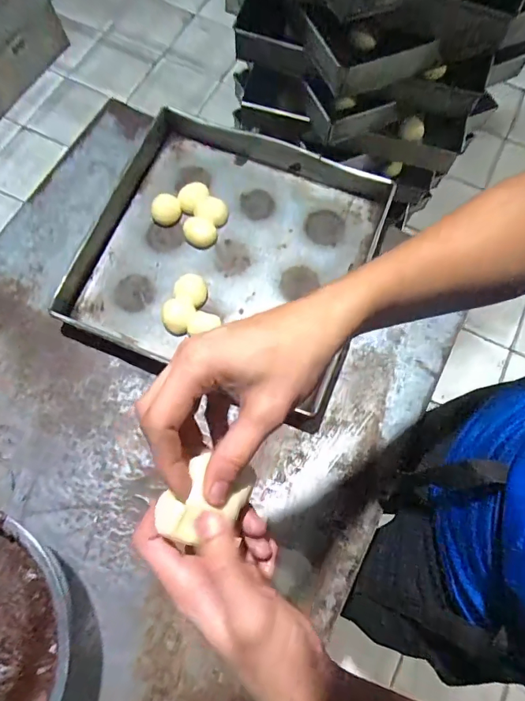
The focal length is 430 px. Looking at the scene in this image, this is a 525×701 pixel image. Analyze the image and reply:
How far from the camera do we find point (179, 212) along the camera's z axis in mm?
801

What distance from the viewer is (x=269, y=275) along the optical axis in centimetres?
77.3

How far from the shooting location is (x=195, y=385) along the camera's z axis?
0.813 ft

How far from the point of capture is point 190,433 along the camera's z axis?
299 mm

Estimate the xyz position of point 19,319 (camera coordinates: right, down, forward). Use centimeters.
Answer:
(-42.7, -5.5, 75.2)

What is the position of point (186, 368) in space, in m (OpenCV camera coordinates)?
(-0.044, 0.011, 0.248)

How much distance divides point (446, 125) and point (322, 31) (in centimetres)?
33.4

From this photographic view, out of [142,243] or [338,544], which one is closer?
[338,544]

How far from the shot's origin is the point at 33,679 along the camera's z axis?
1.717ft

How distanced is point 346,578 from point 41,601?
1.360ft

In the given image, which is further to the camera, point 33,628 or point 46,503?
point 46,503

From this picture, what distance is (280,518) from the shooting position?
64.4 cm

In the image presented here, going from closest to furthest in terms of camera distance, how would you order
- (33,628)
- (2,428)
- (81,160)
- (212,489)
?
(212,489), (33,628), (2,428), (81,160)

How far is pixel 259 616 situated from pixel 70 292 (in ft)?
2.218

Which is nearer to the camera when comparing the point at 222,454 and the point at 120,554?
the point at 222,454

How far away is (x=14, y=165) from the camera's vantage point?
1.941 m

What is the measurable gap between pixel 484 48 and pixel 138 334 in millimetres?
786

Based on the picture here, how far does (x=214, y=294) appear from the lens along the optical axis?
76.1 cm

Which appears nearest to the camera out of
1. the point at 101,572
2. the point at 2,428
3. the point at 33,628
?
the point at 33,628

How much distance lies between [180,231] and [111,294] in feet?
0.559

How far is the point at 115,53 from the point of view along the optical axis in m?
2.196

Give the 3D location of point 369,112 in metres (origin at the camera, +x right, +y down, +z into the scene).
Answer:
(0.202, -0.447, 0.806)

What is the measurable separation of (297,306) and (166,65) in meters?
2.534
